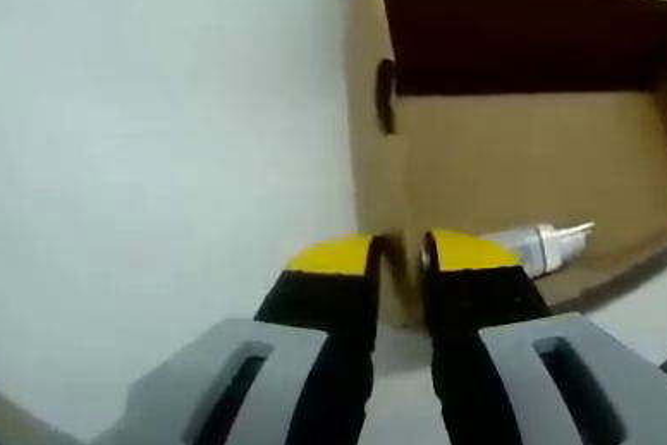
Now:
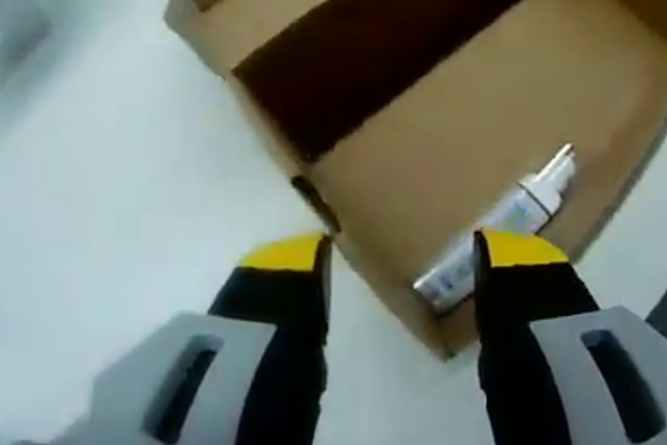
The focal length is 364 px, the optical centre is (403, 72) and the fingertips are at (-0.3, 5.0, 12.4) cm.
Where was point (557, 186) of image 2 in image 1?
[564, 251]
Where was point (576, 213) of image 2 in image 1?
[565, 282]
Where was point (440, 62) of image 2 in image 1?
[516, 94]
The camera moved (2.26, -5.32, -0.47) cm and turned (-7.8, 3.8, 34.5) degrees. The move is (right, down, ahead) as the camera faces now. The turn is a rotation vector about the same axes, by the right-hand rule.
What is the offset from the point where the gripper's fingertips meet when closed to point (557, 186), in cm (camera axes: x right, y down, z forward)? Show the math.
Match in image 1: (564, 251)
Lens distortion: noticeable, but triangulation still works here
Corrected for the turn = (564, 251) rotated by (7.8, -3.8, -34.5) degrees = (586, 86)
Shift in y = 86 - 186 = -100 px
Pixels from centre = 86 - 72 = 14 px
Depth = (focal length × move down - pixels from centre × move ahead) / shift = (364 × (-5.32) - 14 × (-0.47)) / (-100) = (-1936.48 - (-6.58)) / (-100) = -1929.9 / (-100) = 19.3 cm
Right of the camera ≈ 9.1 cm
Down from the camera ≈ 6.7 cm
From the fingertips = (right, down, depth) - fingertips = (9.1, 6.7, 19.3) - (-0.3, 5.0, 12.4) = (9.4, 1.7, 6.9) cm
Between the fingers? no
